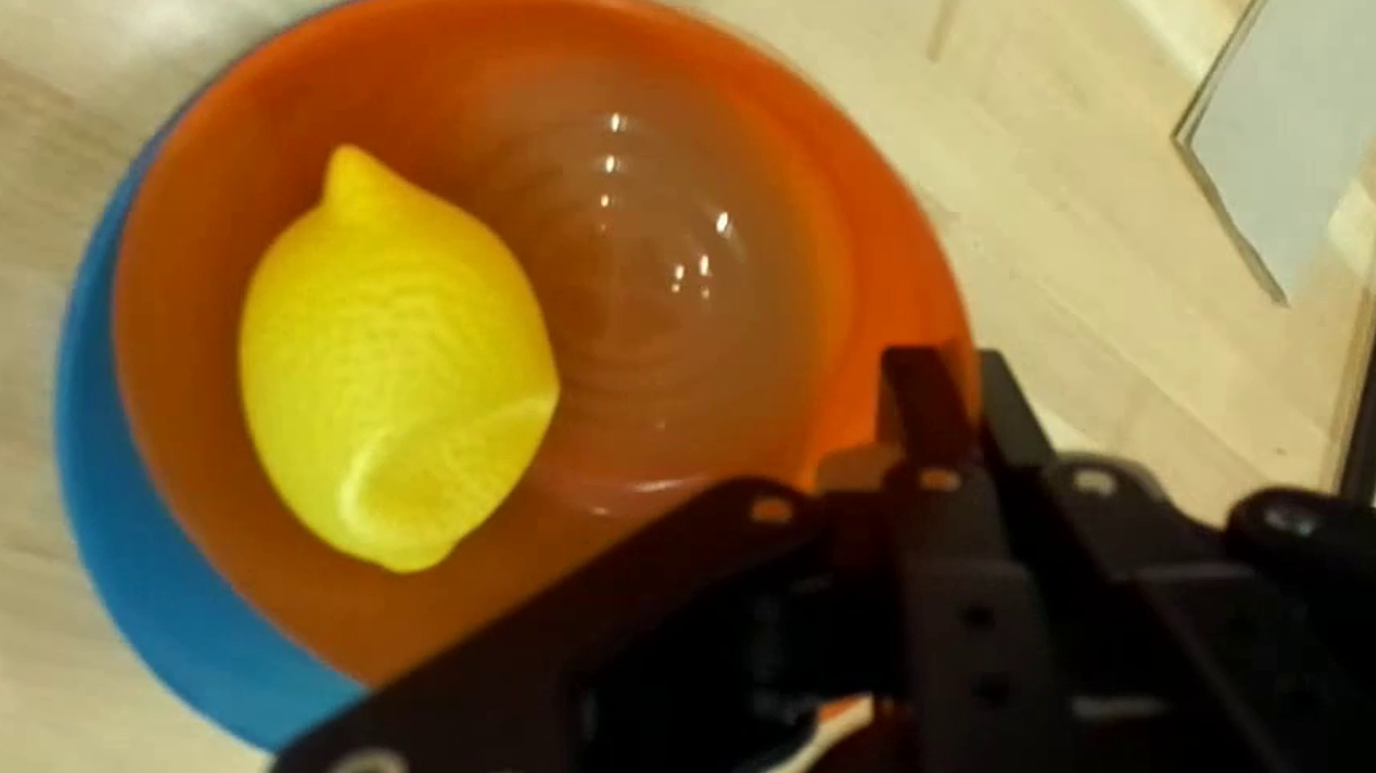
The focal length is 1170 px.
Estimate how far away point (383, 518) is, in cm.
16.0
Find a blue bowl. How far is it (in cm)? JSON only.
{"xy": [144, 557], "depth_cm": 16.4}
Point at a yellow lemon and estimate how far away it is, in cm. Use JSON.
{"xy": [399, 365], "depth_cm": 15.8}
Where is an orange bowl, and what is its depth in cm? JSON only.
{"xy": [630, 72], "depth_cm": 17.1}
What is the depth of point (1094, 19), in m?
0.312
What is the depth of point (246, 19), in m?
0.192
